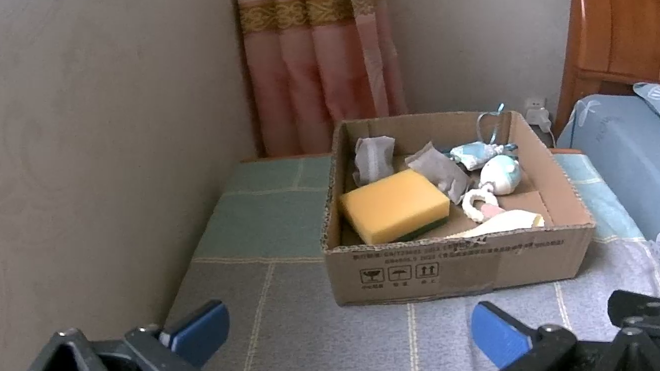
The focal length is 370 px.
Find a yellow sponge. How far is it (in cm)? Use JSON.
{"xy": [400, 206], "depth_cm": 38.3}
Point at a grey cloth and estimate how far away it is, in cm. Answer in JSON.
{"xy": [431, 163], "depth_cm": 41.7}
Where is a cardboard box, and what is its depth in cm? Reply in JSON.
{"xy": [431, 267], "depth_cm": 31.7}
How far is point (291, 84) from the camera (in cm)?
74.0
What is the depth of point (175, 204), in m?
0.426
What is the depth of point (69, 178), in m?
0.241
